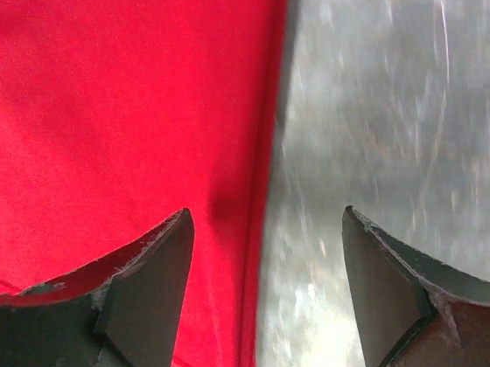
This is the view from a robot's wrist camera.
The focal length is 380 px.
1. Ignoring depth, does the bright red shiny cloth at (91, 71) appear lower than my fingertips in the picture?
No.
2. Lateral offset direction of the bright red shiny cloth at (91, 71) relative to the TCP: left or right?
Easy: left.
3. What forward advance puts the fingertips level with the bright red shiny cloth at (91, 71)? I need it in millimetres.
Still 63 mm.
